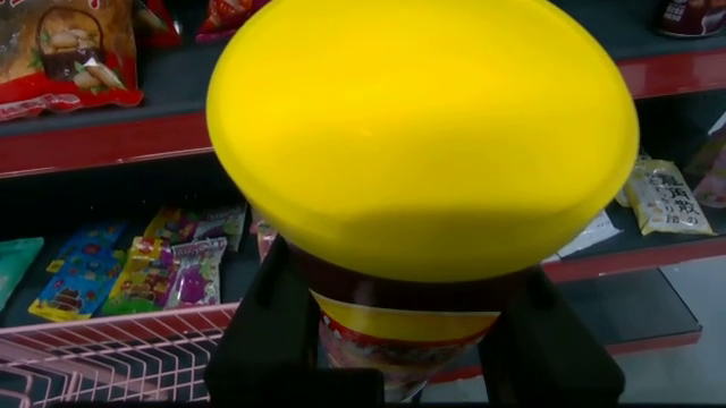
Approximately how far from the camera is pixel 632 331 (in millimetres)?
1028

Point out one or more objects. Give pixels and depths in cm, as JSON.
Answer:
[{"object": "pink cart", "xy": [114, 351], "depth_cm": 52.6}]

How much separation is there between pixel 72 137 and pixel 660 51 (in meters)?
0.61

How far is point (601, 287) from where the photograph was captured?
1.11 m

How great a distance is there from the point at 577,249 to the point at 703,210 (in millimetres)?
303

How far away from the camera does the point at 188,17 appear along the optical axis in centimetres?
51.3

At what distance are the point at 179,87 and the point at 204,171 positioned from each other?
44.3 cm

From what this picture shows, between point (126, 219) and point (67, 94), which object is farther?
point (126, 219)

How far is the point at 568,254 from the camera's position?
27.48 inches

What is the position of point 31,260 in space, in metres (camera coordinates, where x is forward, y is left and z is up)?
(0.812, 0.737, -0.109)

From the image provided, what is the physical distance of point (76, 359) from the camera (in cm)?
54.1

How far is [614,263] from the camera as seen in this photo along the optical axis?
712mm

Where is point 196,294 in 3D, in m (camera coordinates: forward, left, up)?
(0.685, 0.310, -0.155)

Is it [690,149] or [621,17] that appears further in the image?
[690,149]

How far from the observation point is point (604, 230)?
28.37 inches

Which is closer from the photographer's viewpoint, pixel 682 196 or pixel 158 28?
pixel 158 28

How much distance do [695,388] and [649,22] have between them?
1.08 meters

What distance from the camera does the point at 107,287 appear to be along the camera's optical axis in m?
0.74
